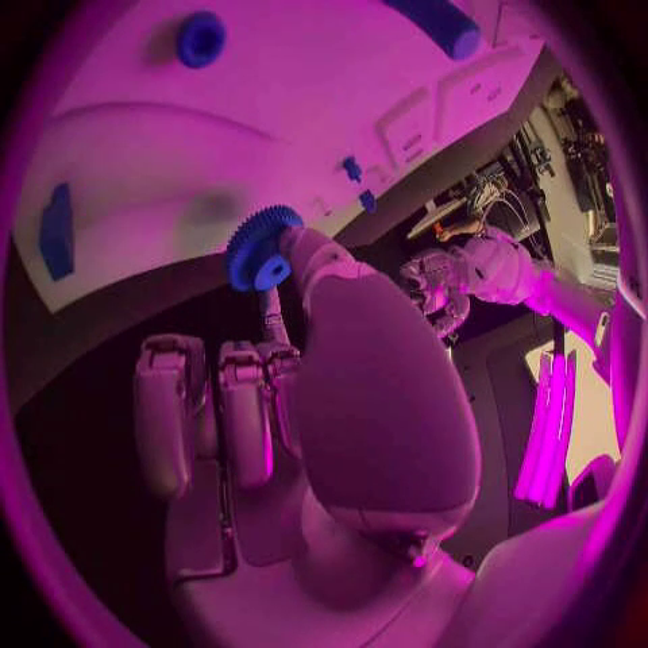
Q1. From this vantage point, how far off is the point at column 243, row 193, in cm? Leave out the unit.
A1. 11

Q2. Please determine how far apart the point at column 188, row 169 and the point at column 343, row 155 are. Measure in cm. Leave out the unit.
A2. 13

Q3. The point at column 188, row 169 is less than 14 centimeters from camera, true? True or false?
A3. true

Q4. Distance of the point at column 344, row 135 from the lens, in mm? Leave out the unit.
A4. 112

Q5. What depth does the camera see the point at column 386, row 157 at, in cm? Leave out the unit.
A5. 17

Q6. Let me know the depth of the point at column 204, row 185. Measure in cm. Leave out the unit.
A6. 9

